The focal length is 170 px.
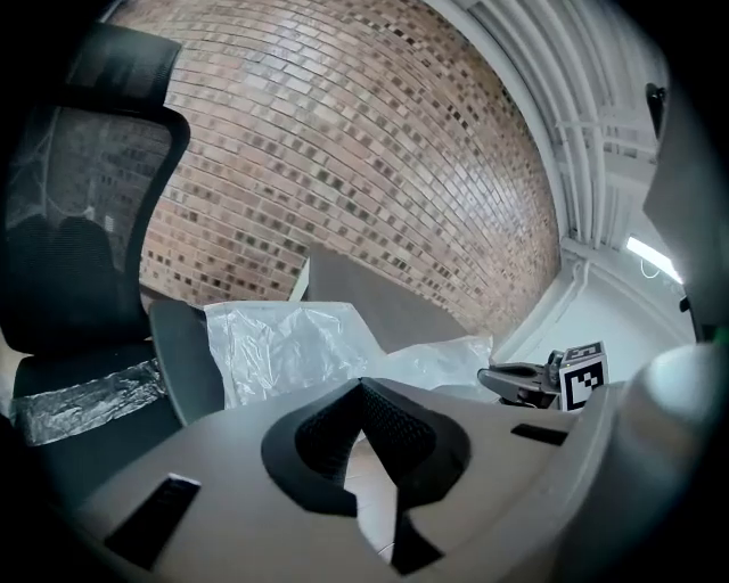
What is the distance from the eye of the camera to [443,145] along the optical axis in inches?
27.69

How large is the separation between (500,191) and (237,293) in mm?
1811

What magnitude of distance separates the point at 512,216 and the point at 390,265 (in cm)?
112.5

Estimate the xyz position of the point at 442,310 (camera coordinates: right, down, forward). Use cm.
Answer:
(60.0, 16.2, 124.0)

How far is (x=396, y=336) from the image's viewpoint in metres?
0.475

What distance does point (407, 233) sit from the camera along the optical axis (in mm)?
927

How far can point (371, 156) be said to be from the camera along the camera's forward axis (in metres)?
0.675

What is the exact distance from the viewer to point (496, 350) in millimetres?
2406

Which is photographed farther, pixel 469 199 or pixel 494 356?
pixel 494 356

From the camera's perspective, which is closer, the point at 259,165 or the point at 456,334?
the point at 259,165

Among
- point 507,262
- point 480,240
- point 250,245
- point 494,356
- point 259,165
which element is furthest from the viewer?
point 494,356

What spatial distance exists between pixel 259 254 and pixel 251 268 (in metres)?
0.089

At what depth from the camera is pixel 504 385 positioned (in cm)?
18.3

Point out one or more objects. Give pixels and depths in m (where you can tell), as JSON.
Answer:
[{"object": "sheet", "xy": [285, 346]}, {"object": "brick wall", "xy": [342, 148], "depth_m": 0.628}]

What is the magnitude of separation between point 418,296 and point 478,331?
1293 millimetres

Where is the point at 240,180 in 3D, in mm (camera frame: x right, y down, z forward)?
(-532, -472, 576)

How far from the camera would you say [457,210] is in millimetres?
925

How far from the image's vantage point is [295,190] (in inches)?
26.46
